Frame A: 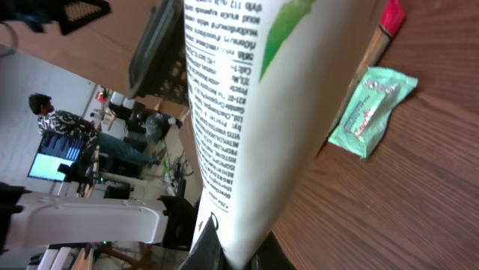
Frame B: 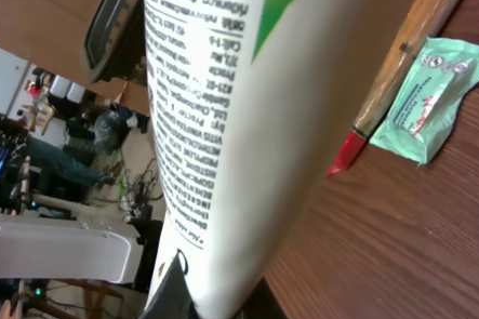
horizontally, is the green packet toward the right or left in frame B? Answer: right
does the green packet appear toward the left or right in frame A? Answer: right
